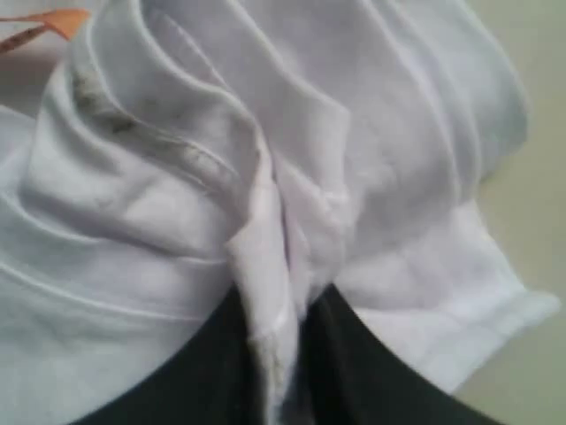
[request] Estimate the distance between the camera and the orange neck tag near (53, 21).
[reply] Looks like 13.6 cm.
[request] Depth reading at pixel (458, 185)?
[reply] The depth is 13.4 cm.
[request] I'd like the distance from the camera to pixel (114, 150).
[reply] Somewhere near 13.1 cm.
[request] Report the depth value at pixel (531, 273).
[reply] It's 13.2 cm away.
